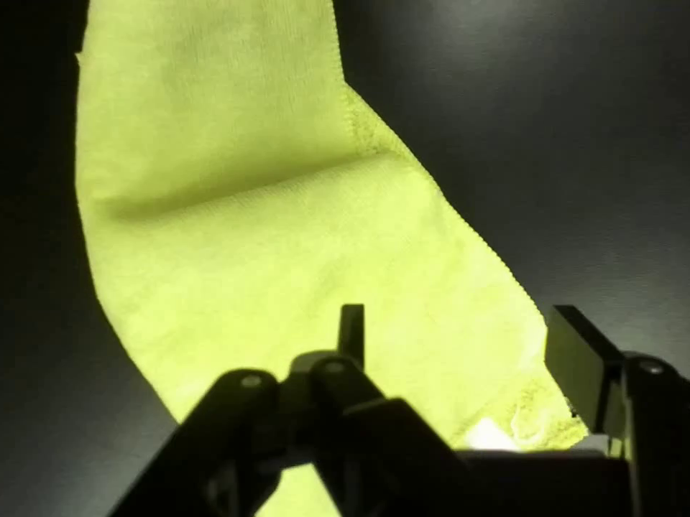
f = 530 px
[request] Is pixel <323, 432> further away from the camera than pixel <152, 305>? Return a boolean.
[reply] false
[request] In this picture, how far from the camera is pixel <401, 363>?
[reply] 25.2 centimetres
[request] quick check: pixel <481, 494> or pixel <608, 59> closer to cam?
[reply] pixel <481, 494>
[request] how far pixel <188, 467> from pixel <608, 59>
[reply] 25.6 centimetres
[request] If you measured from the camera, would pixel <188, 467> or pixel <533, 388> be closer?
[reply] pixel <188, 467>
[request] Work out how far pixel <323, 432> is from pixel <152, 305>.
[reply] 13.8 centimetres
